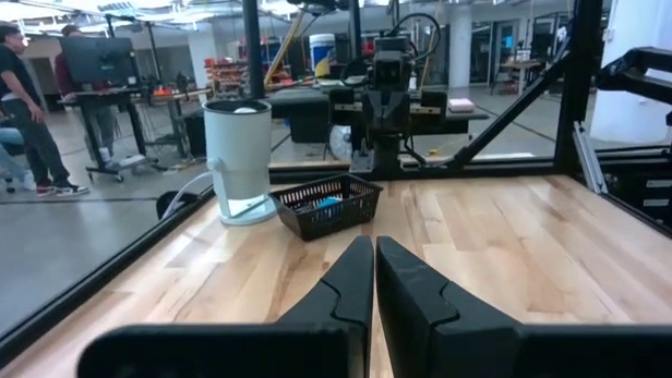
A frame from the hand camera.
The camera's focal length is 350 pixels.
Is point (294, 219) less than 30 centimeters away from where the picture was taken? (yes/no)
no

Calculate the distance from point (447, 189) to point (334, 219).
20.5 centimeters

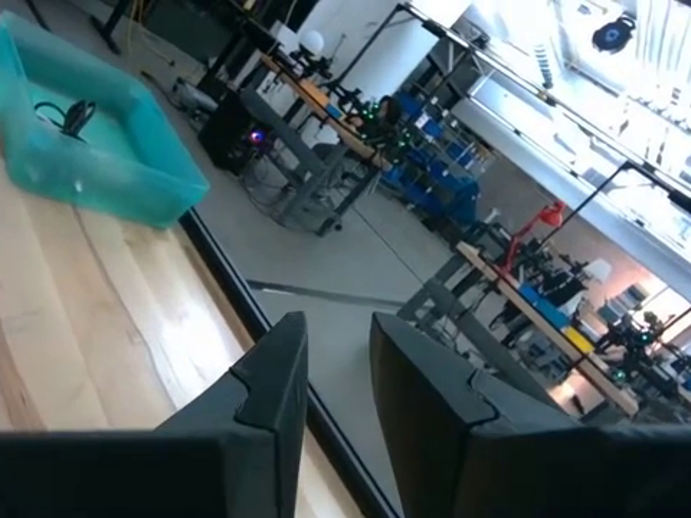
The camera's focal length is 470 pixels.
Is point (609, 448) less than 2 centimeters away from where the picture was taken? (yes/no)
no

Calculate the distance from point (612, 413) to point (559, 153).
298.2 centimeters

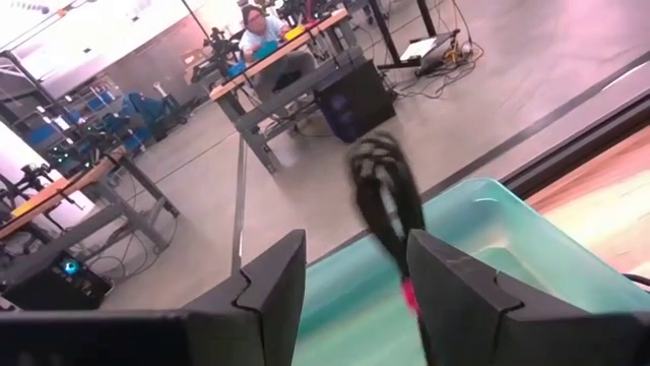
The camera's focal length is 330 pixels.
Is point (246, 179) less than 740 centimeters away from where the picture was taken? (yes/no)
yes

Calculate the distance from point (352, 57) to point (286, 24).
75.7 centimeters

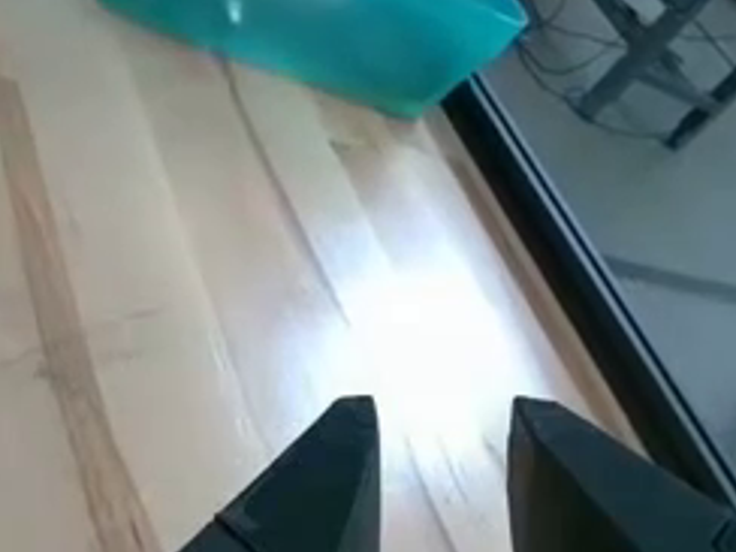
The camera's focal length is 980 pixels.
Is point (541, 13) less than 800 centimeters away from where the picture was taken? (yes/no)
yes

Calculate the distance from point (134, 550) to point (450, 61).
27.1 centimeters

